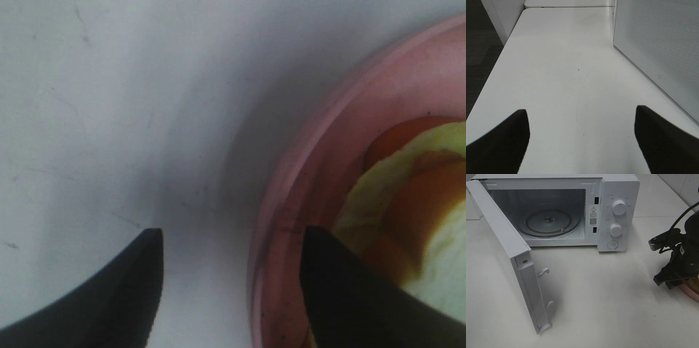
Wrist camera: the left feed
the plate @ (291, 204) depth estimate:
13.2 centimeters
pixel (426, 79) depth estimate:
12.8 centimeters
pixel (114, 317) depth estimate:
7.3 centimeters
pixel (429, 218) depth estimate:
10.5 centimeters
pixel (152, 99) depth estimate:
13.6 centimeters
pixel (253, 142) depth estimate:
14.9 centimeters
